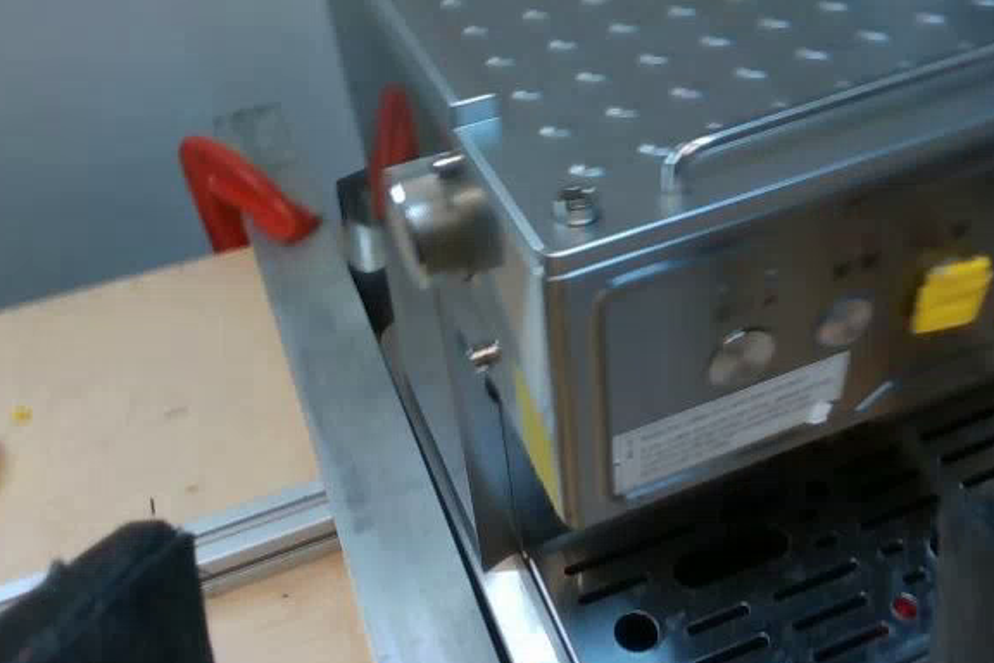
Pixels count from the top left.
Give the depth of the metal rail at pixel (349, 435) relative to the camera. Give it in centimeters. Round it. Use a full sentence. Seen from the camera, the metal rail at pixel (349, 435) lies at a depth of 53 cm.
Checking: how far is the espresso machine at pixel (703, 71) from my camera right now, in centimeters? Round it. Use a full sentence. From the viewpoint of this photo, the espresso machine at pixel (703, 71) is 26 cm away.
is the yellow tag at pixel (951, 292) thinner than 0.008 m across No
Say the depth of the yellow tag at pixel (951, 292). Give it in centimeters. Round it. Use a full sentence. Relative to the camera, the yellow tag at pixel (951, 292) sits at a depth of 27 cm.
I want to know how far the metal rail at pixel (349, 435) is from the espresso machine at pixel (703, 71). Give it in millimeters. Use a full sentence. A straight line from the metal rail at pixel (349, 435) to the espresso machine at pixel (703, 71) would be 327 mm long.
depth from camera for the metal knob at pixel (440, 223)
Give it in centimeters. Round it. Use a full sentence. The distance between the lens and the metal knob at pixel (440, 223) is 29 cm.
